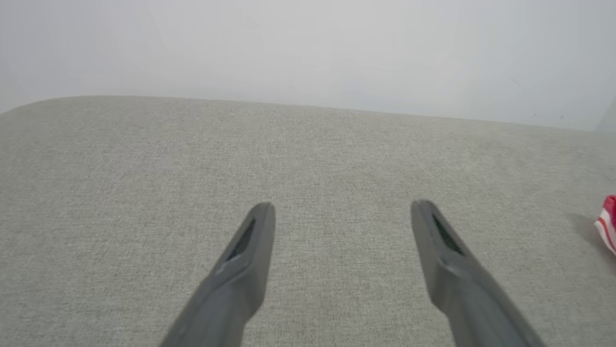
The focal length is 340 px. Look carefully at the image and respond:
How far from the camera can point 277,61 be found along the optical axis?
593 millimetres

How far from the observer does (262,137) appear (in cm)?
36.7

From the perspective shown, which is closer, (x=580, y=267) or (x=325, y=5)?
(x=580, y=267)

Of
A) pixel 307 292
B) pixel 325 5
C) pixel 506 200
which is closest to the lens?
pixel 307 292

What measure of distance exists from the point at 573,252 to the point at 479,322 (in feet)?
0.862

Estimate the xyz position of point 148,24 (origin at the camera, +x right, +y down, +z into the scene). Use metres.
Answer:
(-0.248, -0.235, 0.553)

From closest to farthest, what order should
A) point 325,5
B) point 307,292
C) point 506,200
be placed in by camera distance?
point 307,292, point 506,200, point 325,5

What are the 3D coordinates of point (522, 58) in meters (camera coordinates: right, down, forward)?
(0.402, -0.216, 0.598)

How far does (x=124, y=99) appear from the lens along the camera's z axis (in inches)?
17.81

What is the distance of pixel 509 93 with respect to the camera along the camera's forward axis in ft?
2.106

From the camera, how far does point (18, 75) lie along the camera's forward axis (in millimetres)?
596

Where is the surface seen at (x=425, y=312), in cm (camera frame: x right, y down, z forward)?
(7.3, 8.7, 21.3)

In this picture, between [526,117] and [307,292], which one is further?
[526,117]

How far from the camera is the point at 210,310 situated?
0.074 metres

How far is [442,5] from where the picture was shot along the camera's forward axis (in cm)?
53.8

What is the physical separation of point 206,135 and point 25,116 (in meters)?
0.218

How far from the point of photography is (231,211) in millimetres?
275

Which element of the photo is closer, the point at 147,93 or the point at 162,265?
the point at 162,265

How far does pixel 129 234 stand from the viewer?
0.255 metres

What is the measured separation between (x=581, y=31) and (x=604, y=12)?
48mm

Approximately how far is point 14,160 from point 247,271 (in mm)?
355

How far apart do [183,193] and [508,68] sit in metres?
0.615

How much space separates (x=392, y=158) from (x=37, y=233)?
293mm
